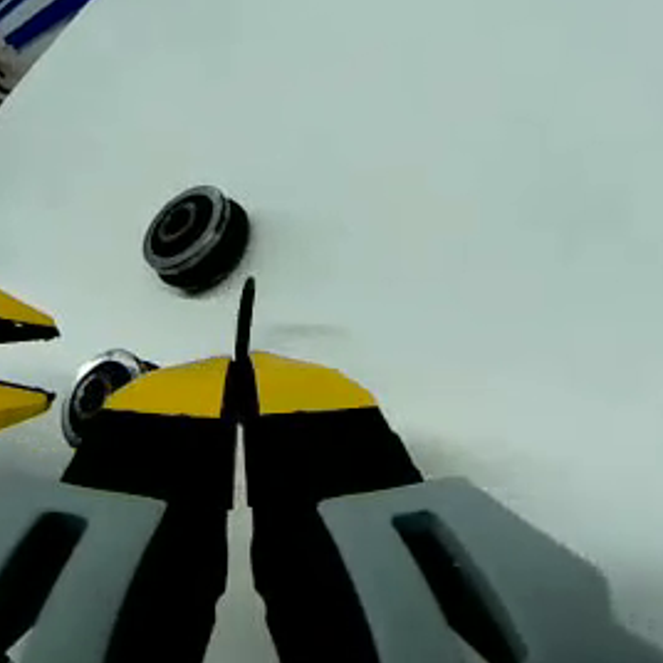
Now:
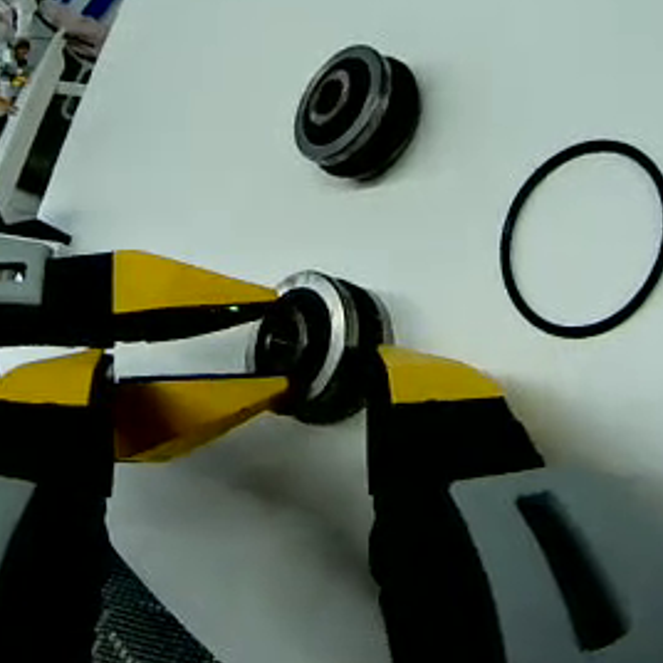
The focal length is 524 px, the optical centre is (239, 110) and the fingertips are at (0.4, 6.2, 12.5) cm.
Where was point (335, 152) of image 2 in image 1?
[170, 265]
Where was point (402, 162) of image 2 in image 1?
[221, 284]
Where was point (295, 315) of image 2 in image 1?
[106, 380]
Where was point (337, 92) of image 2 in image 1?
[184, 219]
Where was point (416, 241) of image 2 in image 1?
[214, 347]
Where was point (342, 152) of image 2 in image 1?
[175, 267]
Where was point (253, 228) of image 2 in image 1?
[93, 303]
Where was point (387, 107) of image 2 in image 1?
[218, 242]
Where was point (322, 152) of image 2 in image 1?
[161, 263]
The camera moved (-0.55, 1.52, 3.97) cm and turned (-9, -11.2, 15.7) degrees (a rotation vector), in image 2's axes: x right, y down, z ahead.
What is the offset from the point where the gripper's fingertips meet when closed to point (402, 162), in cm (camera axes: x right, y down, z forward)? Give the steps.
Same point in image 1: (221, 284)
Lens distortion: too large to triangulate
Estimated depth ≈ 15.5 cm
Right of the camera ≈ 5.0 cm
Down from the camera ≈ 1.6 cm
Offset = (right, down, depth) − fingertips = (5.0, 1.6, 15.5) − (0.4, 6.2, 12.5) = (4.6, -4.6, 3.0) cm
If I closed now, would that point be between the fingertips? no
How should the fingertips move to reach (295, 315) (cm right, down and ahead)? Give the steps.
Same point in image 1: (106, 380)
Lens distortion: too large to triangulate
Estimated depth ≈ 13.2 cm
Right of the camera ≈ 1.5 cm
Down from the camera ≈ 5.5 cm
Offset = (right, down, depth) − fingertips = (1.5, 5.5, 13.2) − (0.4, 6.2, 12.5) = (1.1, -0.7, 0.7) cm
If I closed now, would that point be between the fingertips? maybe
